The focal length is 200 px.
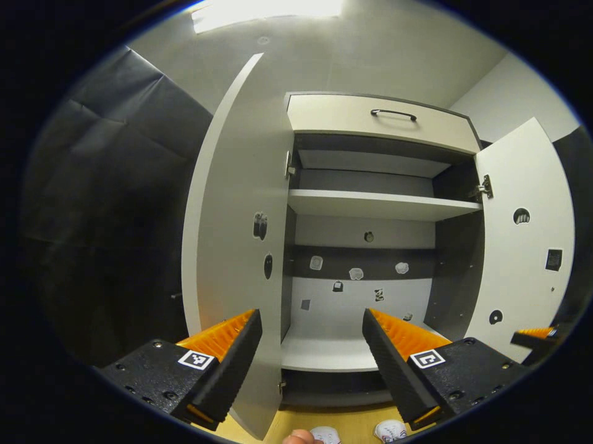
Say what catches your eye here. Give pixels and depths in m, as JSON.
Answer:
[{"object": "open shoe cabinet", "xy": [374, 203], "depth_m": 0.363}]

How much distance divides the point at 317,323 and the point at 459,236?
0.493 meters

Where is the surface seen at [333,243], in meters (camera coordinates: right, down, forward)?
(0.102, 0.069, 0.533)

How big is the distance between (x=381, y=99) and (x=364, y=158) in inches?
7.37

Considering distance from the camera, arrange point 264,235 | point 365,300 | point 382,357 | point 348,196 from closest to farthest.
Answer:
point 382,357, point 264,235, point 348,196, point 365,300

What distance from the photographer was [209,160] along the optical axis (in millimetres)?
126

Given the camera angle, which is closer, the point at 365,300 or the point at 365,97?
the point at 365,97

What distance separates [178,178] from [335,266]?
0.625 meters

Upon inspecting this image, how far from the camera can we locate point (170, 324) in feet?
1.573

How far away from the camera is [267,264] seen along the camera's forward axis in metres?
0.253

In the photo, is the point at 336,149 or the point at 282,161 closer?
the point at 282,161

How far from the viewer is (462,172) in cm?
35.5

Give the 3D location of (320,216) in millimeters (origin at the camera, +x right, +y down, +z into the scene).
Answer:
(67, -18, 540)

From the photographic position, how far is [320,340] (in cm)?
47.2

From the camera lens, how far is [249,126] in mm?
176

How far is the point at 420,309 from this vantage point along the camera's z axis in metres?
0.477

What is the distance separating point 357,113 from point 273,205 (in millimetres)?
310

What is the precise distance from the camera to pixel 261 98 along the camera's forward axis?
19.0 cm
